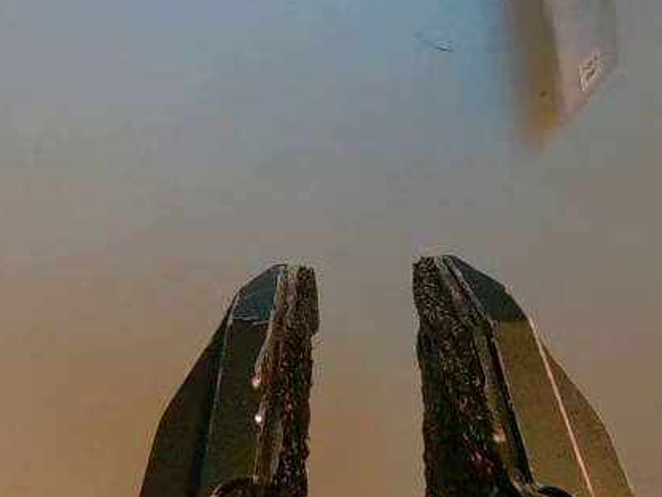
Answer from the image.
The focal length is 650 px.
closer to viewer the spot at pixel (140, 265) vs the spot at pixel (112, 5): spot at pixel (112, 5)
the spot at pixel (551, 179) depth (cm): 28.9
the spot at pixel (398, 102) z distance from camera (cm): 26.9
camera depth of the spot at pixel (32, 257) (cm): 29.0
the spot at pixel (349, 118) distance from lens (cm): 27.1
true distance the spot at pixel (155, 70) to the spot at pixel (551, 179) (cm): 17.6
